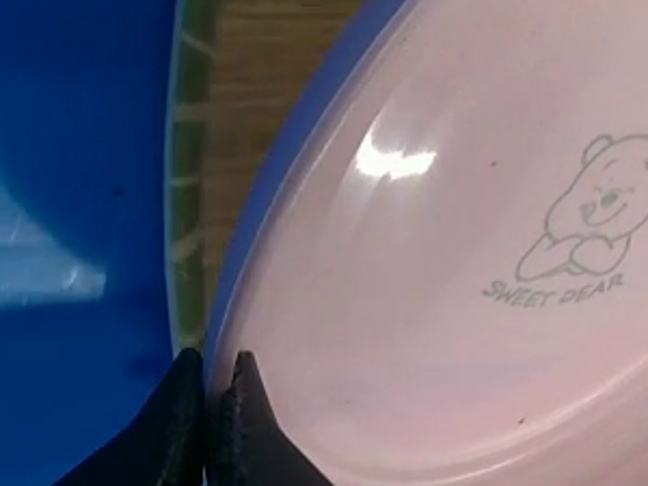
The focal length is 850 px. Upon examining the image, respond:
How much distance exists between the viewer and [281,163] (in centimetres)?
12.5

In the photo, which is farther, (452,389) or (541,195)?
(452,389)

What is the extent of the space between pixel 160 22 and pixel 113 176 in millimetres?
36

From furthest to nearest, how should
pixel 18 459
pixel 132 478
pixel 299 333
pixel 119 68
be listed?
1. pixel 18 459
2. pixel 119 68
3. pixel 299 333
4. pixel 132 478

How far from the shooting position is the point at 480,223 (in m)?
0.164

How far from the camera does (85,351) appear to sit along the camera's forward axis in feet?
0.686

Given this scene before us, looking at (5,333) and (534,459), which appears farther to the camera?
(534,459)

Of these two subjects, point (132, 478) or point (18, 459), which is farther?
point (18, 459)

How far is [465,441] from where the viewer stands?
0.673 feet

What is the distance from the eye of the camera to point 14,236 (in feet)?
0.605

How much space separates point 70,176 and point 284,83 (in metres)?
0.054

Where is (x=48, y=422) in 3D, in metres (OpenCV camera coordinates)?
(-0.071, 0.046, 0.212)

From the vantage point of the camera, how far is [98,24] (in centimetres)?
17.4

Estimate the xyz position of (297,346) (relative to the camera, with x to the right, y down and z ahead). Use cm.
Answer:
(-0.5, 1.9, 15.6)

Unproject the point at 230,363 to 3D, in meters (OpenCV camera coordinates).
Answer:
(-0.015, 0.019, 0.132)

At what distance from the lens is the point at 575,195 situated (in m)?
0.173

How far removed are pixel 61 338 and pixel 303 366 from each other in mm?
74

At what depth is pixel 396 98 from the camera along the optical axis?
0.135 meters

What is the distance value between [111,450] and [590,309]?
0.448 feet

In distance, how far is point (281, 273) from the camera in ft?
0.459

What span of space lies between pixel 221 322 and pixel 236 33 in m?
0.079

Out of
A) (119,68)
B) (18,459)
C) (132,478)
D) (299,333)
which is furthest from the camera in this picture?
(18,459)

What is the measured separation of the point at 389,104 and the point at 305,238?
0.083ft
